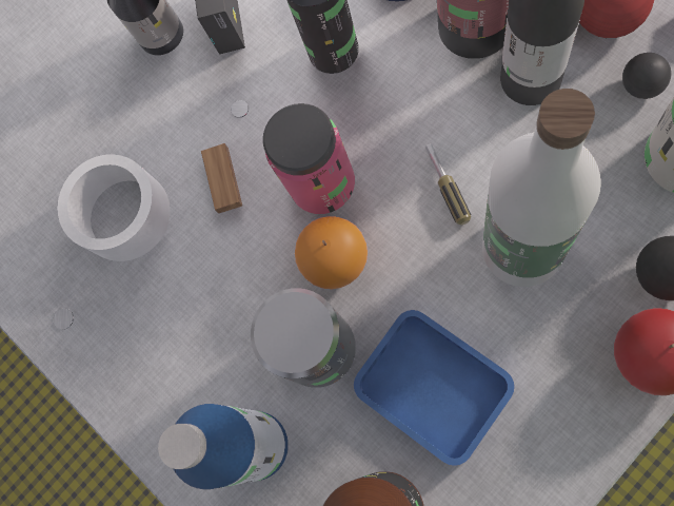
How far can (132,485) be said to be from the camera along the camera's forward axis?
63.50 inches

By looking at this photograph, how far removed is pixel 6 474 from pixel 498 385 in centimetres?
136.3

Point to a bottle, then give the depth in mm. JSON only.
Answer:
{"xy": [541, 192], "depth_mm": 492}

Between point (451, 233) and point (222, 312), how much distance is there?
0.235 m

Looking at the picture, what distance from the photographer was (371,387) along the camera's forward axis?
69.8 cm

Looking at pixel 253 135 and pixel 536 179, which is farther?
pixel 253 135

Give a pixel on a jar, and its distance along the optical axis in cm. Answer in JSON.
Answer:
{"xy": [309, 158], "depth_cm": 63.3}

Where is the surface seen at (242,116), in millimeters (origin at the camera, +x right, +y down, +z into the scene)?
(-98, -142, 788)

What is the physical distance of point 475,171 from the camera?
73.6cm

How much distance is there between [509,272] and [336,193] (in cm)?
17.3

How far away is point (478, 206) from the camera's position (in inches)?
28.62

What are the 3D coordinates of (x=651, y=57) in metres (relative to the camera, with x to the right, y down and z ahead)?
(0.288, -0.179, 0.693)

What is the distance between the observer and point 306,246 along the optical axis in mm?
682

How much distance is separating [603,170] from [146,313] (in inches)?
18.32

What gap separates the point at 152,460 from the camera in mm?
717

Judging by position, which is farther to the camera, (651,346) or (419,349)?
(419,349)

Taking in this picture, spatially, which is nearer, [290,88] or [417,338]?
[417,338]

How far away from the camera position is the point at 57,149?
32.08 inches

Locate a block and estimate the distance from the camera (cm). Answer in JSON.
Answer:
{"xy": [221, 178], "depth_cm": 76.1}

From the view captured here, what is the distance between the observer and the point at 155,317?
0.751 m
